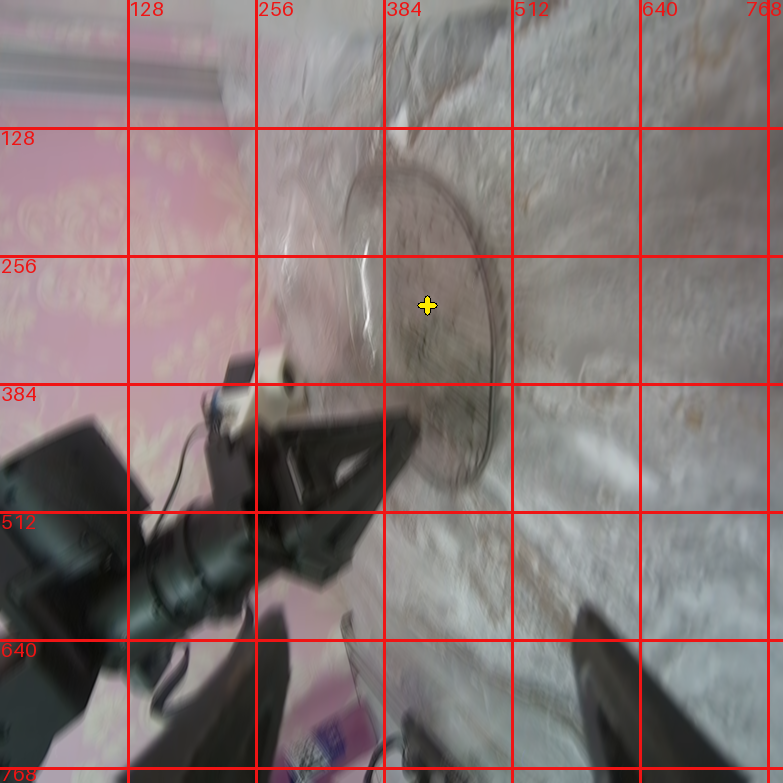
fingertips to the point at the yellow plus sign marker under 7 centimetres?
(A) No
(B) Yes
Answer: (A) No
